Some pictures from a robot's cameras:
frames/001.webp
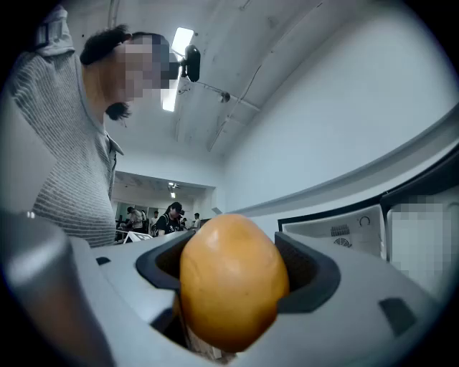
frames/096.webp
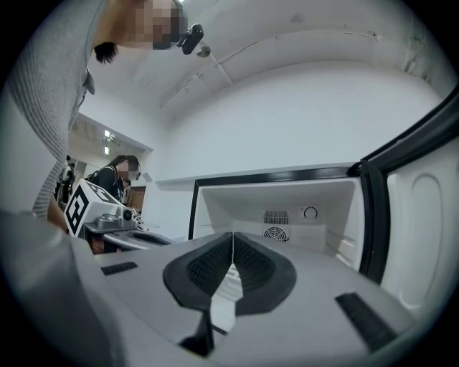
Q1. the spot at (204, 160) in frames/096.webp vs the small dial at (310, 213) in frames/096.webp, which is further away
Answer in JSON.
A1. {"value": "spot at (204, 160) in frames/096.webp"}

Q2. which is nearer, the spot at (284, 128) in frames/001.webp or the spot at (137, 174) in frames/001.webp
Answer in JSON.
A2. {"value": "spot at (284, 128) in frames/001.webp"}

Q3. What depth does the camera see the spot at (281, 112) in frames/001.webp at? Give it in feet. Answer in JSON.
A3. {"value_ft": 4.2}

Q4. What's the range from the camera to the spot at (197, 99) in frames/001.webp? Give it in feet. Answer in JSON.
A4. {"value_ft": 5.5}

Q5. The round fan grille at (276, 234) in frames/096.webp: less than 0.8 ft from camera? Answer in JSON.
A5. {"value": false}

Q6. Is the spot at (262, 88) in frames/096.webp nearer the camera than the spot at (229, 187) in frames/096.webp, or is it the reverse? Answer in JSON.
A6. {"value": "spot at (229, 187) in frames/096.webp"}

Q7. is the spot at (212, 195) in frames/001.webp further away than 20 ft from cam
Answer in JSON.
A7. {"value": false}

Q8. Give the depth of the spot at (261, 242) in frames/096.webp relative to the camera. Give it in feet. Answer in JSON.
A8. {"value_ft": 0.3}

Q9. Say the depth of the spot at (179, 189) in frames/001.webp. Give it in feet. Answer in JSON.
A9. {"value_ft": 14.7}

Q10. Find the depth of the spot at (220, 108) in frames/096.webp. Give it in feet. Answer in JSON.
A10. {"value_ft": 4.6}

